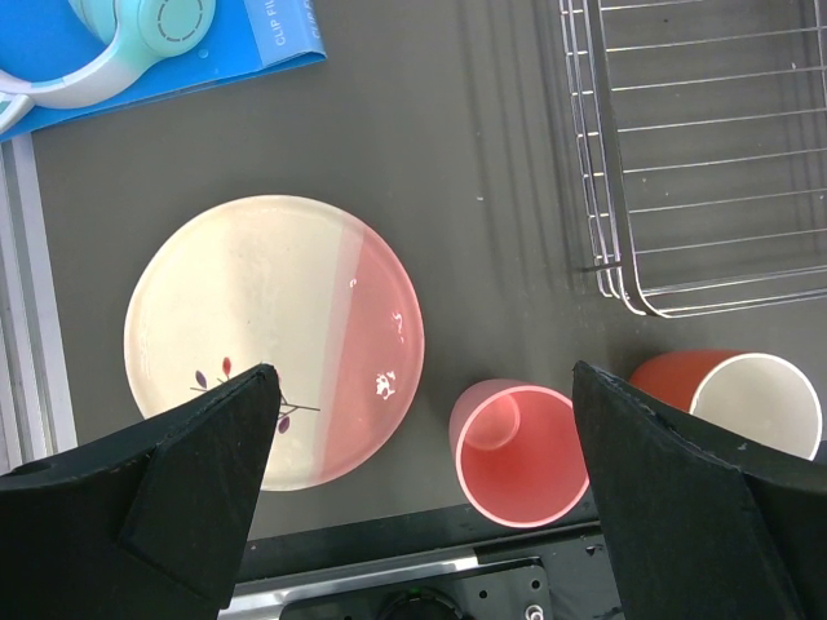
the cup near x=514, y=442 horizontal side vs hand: Right
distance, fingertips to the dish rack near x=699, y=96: 37.5 centimetres
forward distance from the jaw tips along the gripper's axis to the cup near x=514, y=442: 8.3 centimetres
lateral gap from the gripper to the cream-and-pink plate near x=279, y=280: 10.3 centimetres to the left
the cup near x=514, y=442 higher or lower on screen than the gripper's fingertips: Lower
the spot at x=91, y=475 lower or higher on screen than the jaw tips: Lower
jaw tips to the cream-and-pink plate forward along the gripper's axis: 16.7 centimetres
